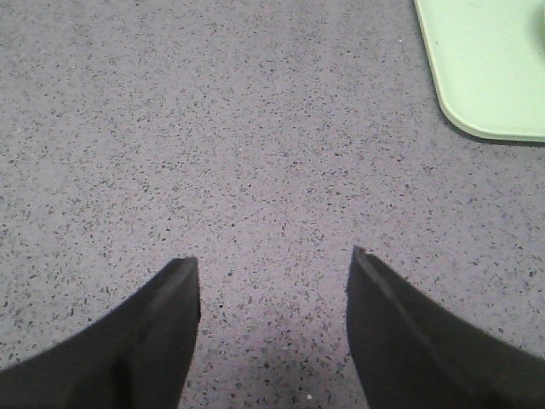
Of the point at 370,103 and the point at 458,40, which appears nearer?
the point at 370,103

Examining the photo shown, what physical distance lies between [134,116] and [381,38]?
0.227 meters

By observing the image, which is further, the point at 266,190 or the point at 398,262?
the point at 266,190

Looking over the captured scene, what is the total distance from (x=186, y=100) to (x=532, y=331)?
0.898 ft

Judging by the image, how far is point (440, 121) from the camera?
322 mm

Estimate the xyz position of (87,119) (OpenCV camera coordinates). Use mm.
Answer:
(-138, -49, 312)

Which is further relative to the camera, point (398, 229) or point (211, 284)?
point (398, 229)

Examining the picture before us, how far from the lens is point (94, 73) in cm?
34.0

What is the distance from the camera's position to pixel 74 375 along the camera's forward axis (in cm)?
6.4

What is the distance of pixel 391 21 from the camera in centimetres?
39.5

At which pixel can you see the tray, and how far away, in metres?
(490, 69), 0.358 metres

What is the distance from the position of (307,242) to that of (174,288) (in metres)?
0.169

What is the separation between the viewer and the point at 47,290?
23.8cm

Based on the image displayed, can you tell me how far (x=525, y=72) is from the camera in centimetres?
35.6

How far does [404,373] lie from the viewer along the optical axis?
82mm

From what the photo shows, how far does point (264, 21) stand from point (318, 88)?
98 mm

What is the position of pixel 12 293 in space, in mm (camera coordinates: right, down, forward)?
(-147, 61, 236)

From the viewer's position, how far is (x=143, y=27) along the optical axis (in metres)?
0.377
